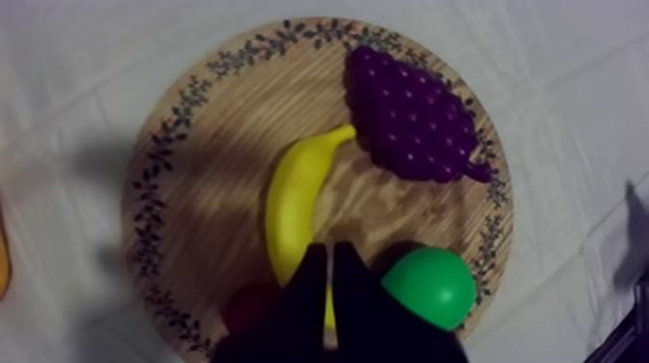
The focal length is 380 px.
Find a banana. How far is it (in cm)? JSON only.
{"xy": [305, 164], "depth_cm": 26.9}
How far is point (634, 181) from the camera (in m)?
0.361
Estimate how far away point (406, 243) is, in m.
0.304
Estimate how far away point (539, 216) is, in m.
0.330
